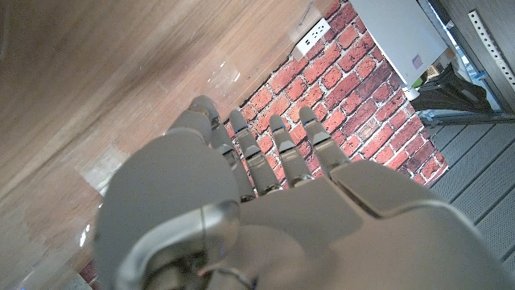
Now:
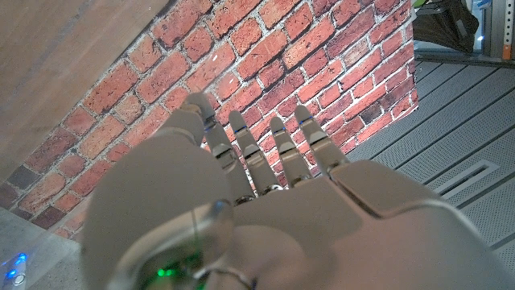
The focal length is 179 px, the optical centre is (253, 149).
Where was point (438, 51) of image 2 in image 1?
[457, 115]
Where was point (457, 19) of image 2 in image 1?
[461, 89]
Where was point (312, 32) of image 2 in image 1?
[328, 120]
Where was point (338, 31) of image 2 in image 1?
[348, 116]
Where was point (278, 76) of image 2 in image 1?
[306, 153]
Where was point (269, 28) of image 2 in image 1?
[295, 122]
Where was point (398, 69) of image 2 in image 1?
[413, 137]
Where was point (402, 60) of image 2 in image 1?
[413, 129]
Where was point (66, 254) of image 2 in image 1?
out of view
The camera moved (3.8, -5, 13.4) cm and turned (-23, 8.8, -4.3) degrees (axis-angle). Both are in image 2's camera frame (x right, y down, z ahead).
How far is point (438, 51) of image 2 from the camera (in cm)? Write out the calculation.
Match in image 1: (457, 115)
Lens distortion: small, but non-square pixels can throw off triangulation
Estimated depth ≈ 170.2 cm
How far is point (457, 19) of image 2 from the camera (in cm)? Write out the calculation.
Match in image 1: (461, 89)
Lens distortion: small, but non-square pixels can throw off triangulation
Estimated depth ≈ 140.4 cm
